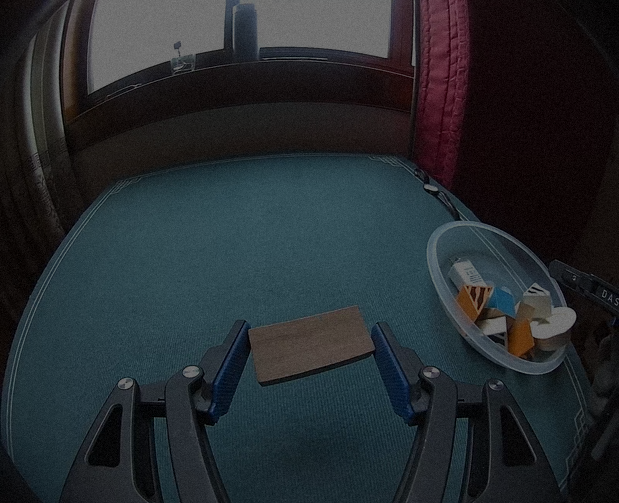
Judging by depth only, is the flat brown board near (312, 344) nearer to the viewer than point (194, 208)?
yes
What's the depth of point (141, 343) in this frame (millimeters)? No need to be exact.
169
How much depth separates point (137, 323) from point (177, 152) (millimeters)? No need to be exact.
313
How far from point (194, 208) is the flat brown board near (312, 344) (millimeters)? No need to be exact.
311
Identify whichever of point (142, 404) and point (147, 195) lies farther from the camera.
point (147, 195)
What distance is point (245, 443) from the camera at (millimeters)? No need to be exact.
123
